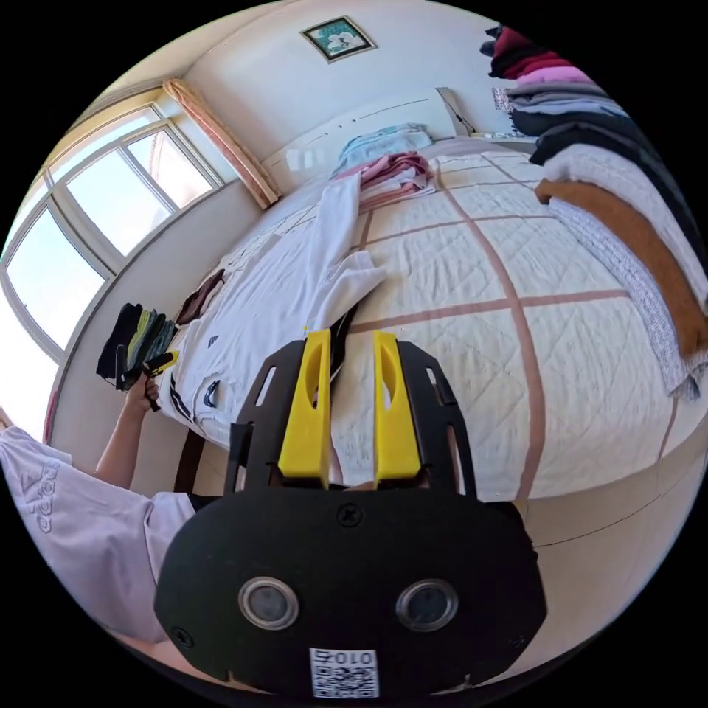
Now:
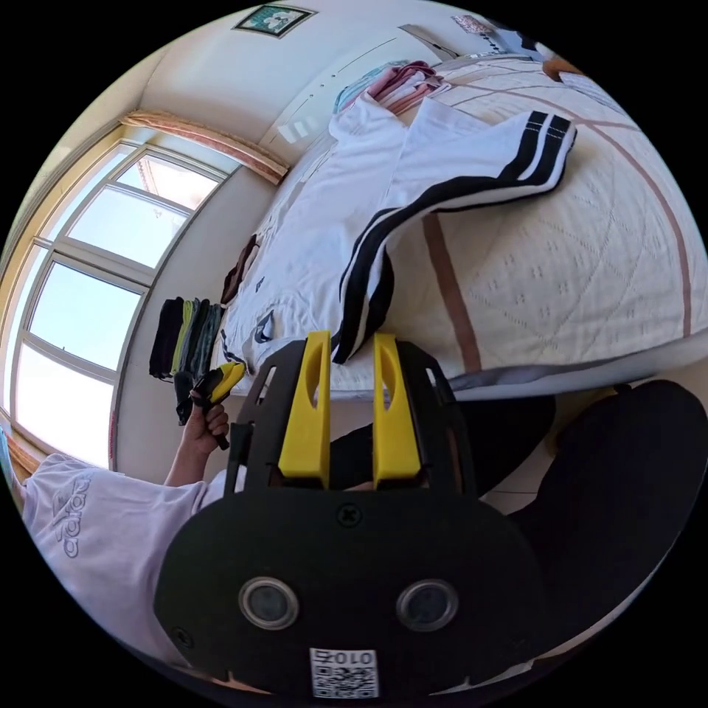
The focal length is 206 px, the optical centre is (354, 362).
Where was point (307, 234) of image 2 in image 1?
[258, 321]
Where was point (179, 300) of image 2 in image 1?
[138, 307]
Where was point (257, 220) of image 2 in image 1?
[233, 241]
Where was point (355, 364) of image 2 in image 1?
hidden
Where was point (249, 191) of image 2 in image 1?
[236, 208]
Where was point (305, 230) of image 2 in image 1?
[259, 314]
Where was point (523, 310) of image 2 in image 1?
[368, 464]
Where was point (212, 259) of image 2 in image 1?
[180, 268]
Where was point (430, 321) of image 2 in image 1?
hidden
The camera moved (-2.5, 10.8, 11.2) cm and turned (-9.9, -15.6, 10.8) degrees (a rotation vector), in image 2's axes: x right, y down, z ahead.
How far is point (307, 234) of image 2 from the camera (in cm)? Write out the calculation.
Same point in image 1: (258, 321)
Lens distortion: too large to triangulate
Estimated depth ≈ 35.1 cm
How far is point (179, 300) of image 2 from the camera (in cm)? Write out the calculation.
Same point in image 1: (138, 307)
Lens distortion: too large to triangulate
Estimated depth ≈ 89.7 cm
